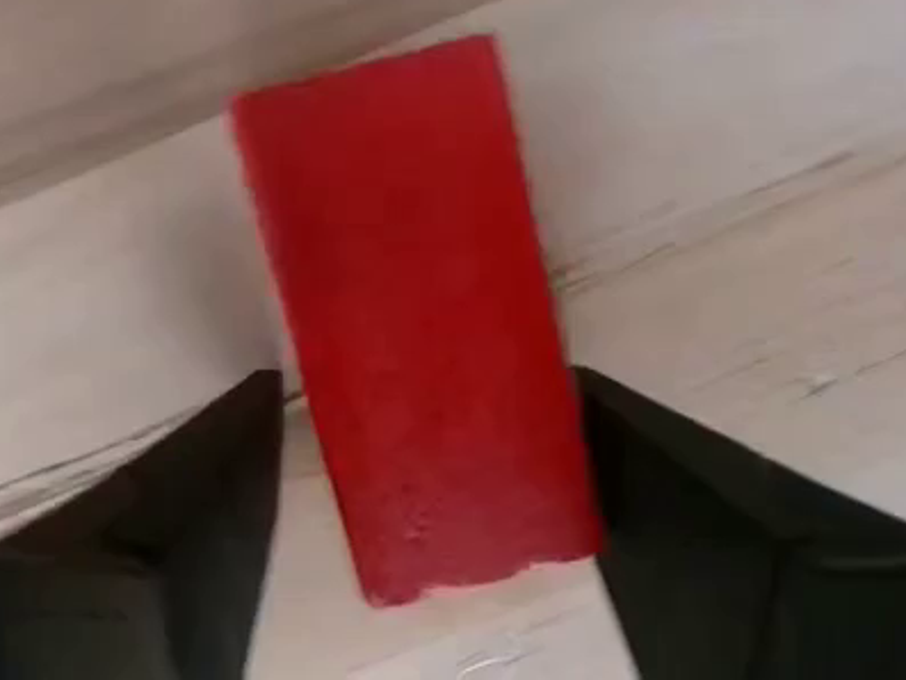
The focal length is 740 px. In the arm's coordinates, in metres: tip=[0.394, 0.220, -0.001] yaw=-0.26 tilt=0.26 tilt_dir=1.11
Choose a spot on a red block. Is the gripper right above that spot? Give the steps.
Red block: pixel (416, 318)
Spot straight below the gripper: (433, 397)
Offset right in the picture ~ -0.006 m
Offset up in the picture ~ 0.016 m
Picture right, in the arm's axes = (cos(yaw), sin(yaw)) = (cos(-0.26), sin(-0.26)) = (0.966, -0.257)
Picture up, in the arm's axes = (-sin(yaw), cos(yaw)) = (0.257, 0.966)
Move = offset right * picture right + offset up * picture up = -0.006 * (0.966, -0.257) + 0.016 * (0.257, 0.966) = (-0.002, 0.017) m
Target = tip + move = (0.394, 0.220) + (-0.002, 0.017) = (0.392, 0.237) m
Distance to move = sqrt((-0.002)**2 + 0.017**2) = 0.017 m
Lined up (within 0.02 m)? 0.017 < 0.02, so yes
